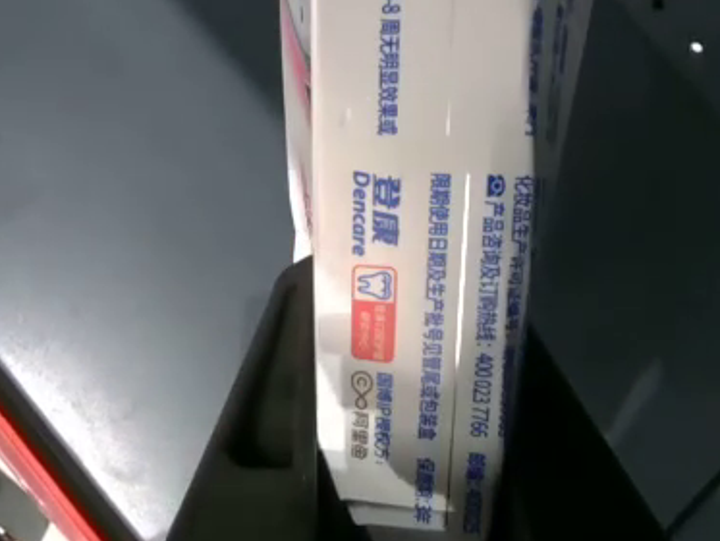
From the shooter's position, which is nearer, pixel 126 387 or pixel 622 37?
pixel 126 387

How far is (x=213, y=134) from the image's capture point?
25.9 centimetres

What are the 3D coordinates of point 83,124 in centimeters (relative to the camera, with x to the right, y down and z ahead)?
(-11.1, -5.8, 25.1)

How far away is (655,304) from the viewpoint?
10.71 inches

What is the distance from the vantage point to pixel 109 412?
0.747 feet

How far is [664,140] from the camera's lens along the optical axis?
11.07 inches

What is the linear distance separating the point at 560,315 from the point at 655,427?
0.060 metres

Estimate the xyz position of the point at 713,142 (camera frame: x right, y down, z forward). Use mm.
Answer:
(152, -55, 281)

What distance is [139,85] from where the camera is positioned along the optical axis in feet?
0.849

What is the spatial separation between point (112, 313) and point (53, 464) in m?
0.058

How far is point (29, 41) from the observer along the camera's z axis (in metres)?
0.255

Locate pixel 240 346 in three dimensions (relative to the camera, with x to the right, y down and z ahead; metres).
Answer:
(-0.046, 0.029, 0.241)

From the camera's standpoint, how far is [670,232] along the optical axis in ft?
0.908

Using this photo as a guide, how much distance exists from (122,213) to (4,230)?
44 millimetres

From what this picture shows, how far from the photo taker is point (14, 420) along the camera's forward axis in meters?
0.221

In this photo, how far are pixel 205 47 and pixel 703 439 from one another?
263mm

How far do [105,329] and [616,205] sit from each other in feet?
0.709

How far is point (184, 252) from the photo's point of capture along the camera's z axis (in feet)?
0.808

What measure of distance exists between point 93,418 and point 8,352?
4.0cm
